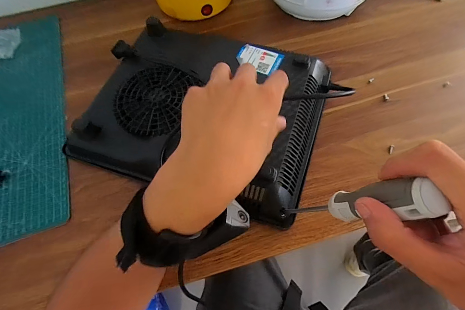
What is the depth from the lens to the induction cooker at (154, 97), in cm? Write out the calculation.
Edge pixels: (71, 124), (299, 200)
Physical span across the line of sight ≈ 34.6 cm
Span in the image = √((299 - 71)² + (200 - 124)²) = 240 px
Focal length ≈ 250 px
Depth = focal length · physical span / span in the image = 250 · 34.6 / 240 = 36.0 cm
